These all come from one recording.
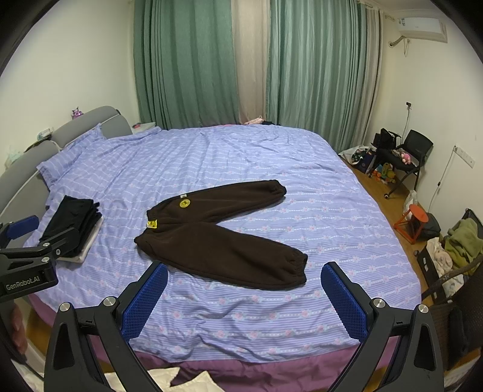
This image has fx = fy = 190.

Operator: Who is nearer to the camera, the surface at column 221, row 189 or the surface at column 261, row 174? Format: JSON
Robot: {"answer": "surface at column 221, row 189"}
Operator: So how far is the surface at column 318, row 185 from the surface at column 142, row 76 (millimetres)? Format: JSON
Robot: {"answer_mm": 2524}
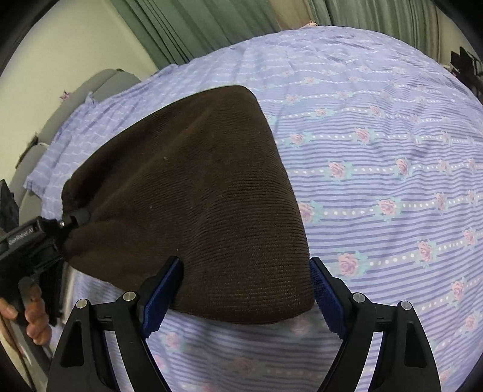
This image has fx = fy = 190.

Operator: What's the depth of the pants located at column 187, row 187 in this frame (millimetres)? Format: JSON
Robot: {"answer_mm": 121}
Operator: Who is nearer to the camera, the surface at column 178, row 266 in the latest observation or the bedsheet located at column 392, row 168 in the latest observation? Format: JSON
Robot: {"answer": "surface at column 178, row 266 in the latest observation"}
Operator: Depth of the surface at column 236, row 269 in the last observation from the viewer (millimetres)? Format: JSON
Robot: {"answer_mm": 94}
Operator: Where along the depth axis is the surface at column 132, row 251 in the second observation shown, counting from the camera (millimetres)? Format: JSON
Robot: {"answer_mm": 123}
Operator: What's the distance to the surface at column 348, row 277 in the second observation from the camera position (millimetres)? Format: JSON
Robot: {"answer_mm": 128}
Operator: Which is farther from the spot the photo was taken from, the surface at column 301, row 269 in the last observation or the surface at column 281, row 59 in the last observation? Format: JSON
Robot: {"answer": "surface at column 281, row 59 in the last observation"}
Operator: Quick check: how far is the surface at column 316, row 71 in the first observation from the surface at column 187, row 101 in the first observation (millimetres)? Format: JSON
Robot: {"answer_mm": 1702}
